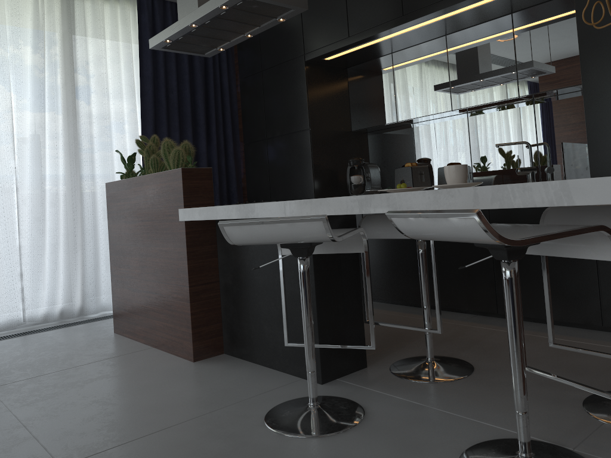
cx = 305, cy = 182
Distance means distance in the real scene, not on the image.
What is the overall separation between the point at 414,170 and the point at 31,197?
2772 millimetres

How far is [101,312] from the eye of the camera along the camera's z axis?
4.13 metres

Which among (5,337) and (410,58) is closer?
(5,337)

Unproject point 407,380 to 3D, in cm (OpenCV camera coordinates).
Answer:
(41, 80, 213)

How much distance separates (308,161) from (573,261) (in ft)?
6.89

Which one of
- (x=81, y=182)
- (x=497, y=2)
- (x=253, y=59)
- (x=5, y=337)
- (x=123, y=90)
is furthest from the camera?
(x=253, y=59)

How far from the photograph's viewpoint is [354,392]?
2.05m

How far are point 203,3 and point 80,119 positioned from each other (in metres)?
1.59

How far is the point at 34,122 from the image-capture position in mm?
3840

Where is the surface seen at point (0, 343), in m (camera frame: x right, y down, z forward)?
(-1.92, 1.01, 3.31)

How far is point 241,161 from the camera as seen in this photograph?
4937 millimetres

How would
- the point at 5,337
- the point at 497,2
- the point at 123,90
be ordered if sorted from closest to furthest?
the point at 497,2, the point at 5,337, the point at 123,90

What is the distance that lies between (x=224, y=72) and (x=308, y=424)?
369 cm

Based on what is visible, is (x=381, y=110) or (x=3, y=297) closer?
(x=3, y=297)

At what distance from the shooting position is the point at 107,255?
4113 millimetres

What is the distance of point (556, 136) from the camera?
340 centimetres

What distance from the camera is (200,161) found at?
4.64 meters

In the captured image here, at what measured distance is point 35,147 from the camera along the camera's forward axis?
382cm

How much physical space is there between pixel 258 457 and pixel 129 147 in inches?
127

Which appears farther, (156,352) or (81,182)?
(81,182)

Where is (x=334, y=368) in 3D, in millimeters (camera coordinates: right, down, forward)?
(121, 783, 2206)

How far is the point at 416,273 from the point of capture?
3439 mm

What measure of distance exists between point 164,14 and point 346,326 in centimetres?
338
